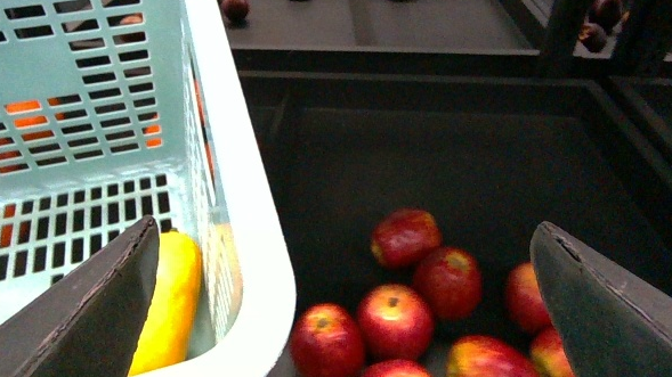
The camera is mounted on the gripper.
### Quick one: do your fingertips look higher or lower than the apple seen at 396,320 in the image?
higher

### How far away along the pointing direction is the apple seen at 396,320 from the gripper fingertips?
approximately 23.5 cm

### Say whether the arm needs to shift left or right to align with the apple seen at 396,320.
right

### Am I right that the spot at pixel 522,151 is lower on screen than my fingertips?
no

